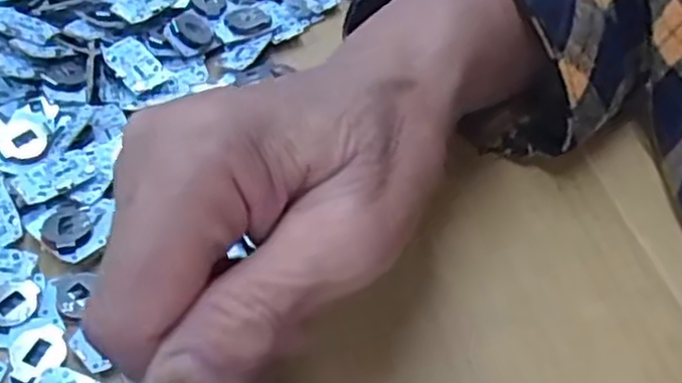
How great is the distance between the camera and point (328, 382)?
225mm

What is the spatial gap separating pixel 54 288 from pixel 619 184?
20.8 cm

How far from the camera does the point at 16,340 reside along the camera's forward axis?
223 millimetres

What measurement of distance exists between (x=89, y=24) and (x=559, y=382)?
0.788 ft

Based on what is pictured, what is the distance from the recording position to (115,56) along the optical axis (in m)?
0.313

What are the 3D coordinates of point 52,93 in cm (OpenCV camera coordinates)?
(-12.1, -4.1, 30.0)

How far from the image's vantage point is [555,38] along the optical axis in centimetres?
26.6

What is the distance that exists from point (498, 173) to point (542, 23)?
62 millimetres

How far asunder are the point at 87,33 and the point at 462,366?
0.702ft

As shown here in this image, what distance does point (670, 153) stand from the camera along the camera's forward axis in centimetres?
28.8

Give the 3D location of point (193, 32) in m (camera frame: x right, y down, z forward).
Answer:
(-0.068, -0.072, 0.334)

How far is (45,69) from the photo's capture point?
30.3cm

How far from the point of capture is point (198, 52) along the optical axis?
1.088 ft

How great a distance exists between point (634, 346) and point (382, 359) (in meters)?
0.078

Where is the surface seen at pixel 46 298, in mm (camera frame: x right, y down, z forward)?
(-98, 36, 236)

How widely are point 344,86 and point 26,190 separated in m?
0.136

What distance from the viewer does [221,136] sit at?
0.544 feet

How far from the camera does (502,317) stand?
9.79 inches
